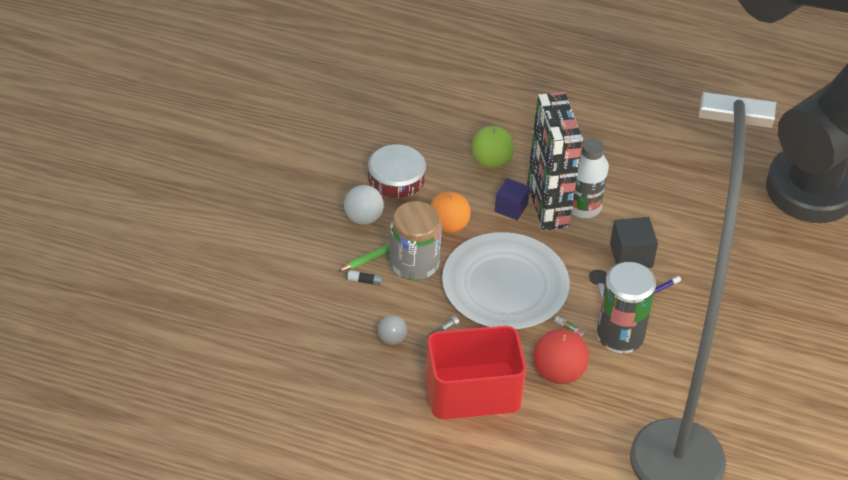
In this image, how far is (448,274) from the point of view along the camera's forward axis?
238.2cm

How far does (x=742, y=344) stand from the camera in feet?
7.665

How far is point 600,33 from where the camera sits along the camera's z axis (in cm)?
275.6

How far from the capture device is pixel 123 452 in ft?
7.148

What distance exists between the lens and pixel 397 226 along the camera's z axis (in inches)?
91.58

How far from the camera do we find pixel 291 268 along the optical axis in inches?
94.35

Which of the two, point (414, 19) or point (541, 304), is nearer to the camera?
point (541, 304)

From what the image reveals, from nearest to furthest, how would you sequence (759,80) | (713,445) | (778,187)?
(713,445), (778,187), (759,80)

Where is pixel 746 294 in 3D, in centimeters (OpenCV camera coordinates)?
(45.5, 7.7, 239.7)

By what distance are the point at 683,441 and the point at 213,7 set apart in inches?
43.47

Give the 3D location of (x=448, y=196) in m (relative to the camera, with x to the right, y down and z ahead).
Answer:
(0.035, -0.062, 2.426)

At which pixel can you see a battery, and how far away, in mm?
[364,277], 2373 mm

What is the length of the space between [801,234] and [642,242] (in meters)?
0.261

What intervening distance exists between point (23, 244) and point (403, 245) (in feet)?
1.785

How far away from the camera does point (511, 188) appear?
2465 millimetres

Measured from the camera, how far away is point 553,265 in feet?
7.882

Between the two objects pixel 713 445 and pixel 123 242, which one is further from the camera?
pixel 123 242

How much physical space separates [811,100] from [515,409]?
0.621 m
